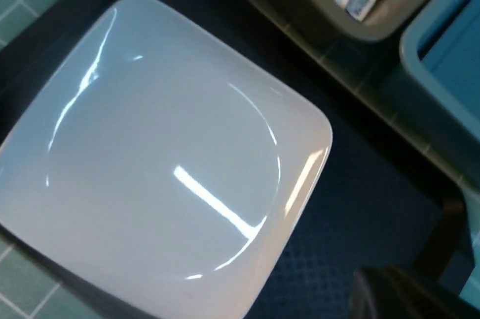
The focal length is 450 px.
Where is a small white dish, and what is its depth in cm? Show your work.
Pixel: (154, 170)
Opposite edges: (41, 90), (284, 244)
Apparent size = sqrt((284 - 41)^2 + (244 - 90)^2) = 288 px
Real size ≈ 24.3 cm
Distance = focal length * real size / apparent size = 450 * 24.3 / 288 = 38.0 cm
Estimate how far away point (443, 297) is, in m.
0.09
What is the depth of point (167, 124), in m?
0.40
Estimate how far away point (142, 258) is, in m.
0.37
